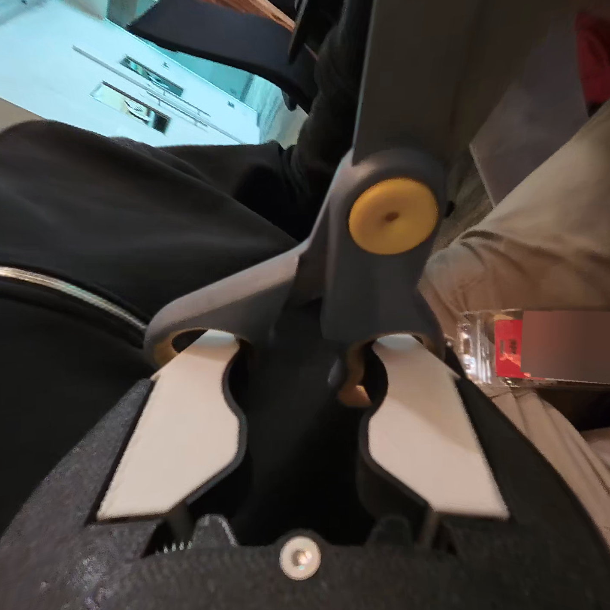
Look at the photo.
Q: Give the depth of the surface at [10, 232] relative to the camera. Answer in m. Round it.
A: It's about 0.24 meters away.
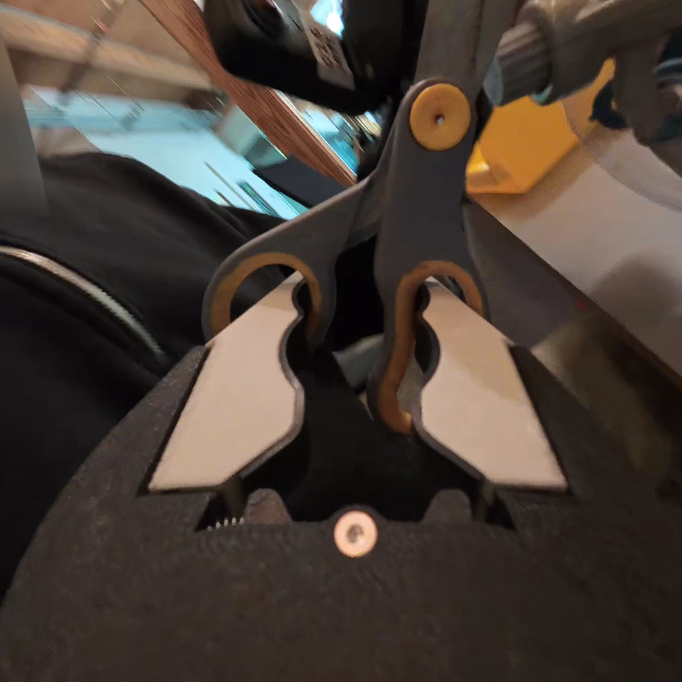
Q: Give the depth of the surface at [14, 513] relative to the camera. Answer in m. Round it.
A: It's about 0.18 meters away.
